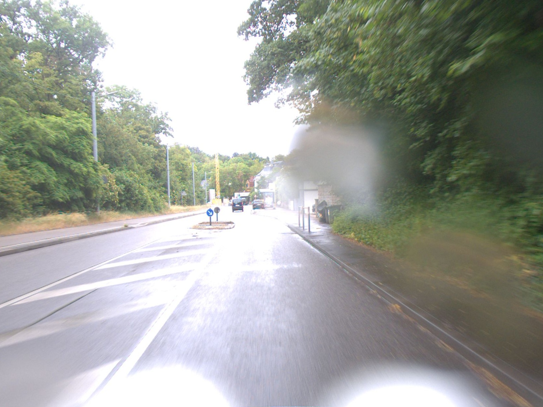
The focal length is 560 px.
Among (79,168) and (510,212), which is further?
(79,168)

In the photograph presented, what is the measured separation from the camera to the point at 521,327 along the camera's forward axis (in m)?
6.18

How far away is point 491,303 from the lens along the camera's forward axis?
293 inches

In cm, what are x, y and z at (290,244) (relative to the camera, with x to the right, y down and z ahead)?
(64, 135, 1942)

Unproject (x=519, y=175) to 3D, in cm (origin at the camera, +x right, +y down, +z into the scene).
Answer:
(433, -46, 983)

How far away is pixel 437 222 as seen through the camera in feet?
40.1

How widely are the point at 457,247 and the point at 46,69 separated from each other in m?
45.1

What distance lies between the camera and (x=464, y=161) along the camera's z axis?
10.7 metres

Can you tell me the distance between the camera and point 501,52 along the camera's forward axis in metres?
6.65

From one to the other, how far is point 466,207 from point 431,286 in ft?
11.5

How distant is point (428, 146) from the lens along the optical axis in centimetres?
1493

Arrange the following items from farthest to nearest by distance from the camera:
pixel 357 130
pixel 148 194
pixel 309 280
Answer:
pixel 148 194, pixel 357 130, pixel 309 280

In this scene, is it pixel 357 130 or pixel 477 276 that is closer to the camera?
pixel 477 276

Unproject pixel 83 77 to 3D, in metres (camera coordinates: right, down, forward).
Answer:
(-15.91, -10.16, 47.79)

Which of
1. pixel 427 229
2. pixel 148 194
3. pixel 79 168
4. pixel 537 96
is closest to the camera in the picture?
pixel 537 96

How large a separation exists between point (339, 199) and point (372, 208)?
40.9 ft

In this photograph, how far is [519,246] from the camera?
878cm

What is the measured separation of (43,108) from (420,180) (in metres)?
37.9

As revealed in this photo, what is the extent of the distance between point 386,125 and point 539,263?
9.17m

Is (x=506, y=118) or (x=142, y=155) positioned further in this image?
(x=142, y=155)

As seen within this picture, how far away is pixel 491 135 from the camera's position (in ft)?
33.9

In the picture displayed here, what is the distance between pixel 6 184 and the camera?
1013 inches

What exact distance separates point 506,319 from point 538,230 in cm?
322
